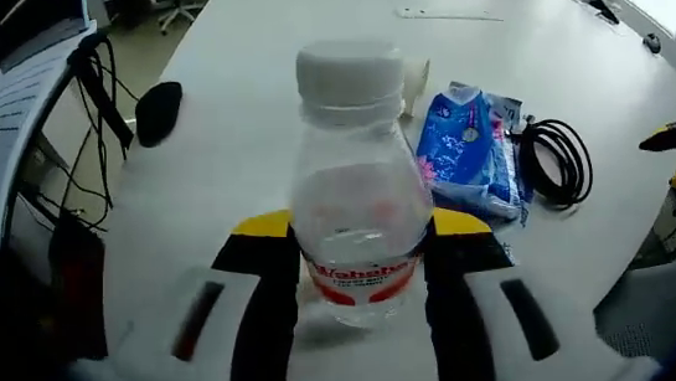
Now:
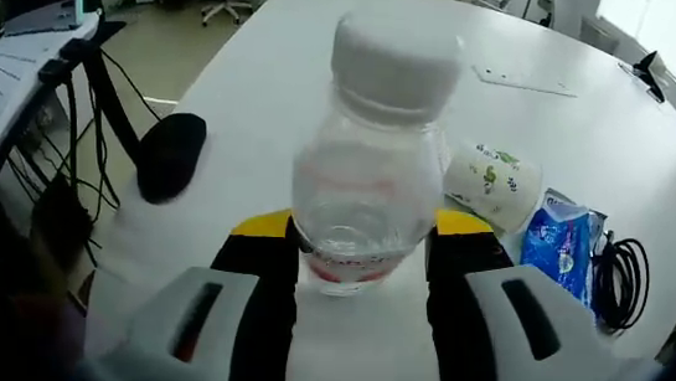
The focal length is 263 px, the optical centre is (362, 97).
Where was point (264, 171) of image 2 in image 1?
[225, 106]
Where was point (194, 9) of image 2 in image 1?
[150, 21]
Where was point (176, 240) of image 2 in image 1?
[169, 165]
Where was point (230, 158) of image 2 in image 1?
[201, 104]
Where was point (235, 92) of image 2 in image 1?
[199, 63]
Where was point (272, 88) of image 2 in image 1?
[226, 54]
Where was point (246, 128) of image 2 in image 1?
[210, 83]
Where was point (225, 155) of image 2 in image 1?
[197, 104]
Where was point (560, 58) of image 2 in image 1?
out of view
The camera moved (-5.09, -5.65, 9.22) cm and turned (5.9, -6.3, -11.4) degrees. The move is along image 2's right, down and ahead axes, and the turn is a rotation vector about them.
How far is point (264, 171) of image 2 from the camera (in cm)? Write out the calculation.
Match in image 1: (225, 106)
Lens distortion: too large to triangulate
Depth by eye: about 22.3 cm
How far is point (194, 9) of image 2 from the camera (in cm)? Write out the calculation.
Match in image 1: (150, 21)
Lens distortion: too large to triangulate
Depth by eye: about 249.8 cm
